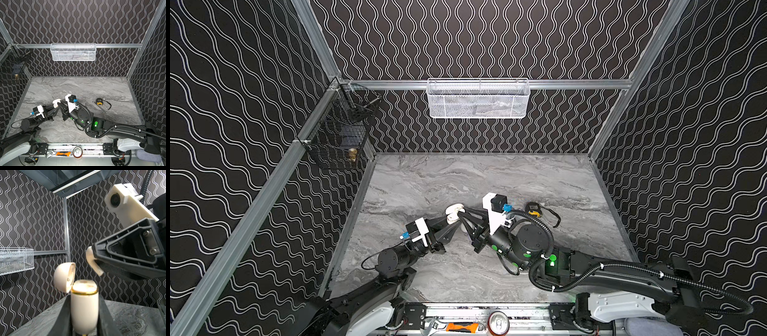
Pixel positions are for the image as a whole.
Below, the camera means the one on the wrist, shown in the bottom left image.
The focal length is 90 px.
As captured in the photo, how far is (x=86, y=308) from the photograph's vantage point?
0.07 m

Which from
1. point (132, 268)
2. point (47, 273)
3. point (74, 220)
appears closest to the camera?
point (132, 268)

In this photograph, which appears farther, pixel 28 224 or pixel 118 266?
pixel 28 224

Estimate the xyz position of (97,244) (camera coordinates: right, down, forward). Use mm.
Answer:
(15, -8, 94)

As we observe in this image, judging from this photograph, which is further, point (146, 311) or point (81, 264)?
point (81, 264)

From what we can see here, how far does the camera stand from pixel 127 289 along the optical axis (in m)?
0.72

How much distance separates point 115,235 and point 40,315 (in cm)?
75.3

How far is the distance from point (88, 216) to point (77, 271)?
517 mm

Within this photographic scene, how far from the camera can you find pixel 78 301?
6.7 cm

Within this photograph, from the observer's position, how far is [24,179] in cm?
66.5

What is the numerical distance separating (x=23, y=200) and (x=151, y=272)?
0.83 meters

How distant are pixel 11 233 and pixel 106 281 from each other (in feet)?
2.50

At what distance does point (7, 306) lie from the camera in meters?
0.55

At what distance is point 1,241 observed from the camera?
54.2 cm

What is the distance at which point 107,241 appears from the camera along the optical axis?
0.10 metres

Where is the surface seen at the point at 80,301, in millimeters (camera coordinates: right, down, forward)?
(-1, 32, 66)

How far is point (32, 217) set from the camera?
70.5cm
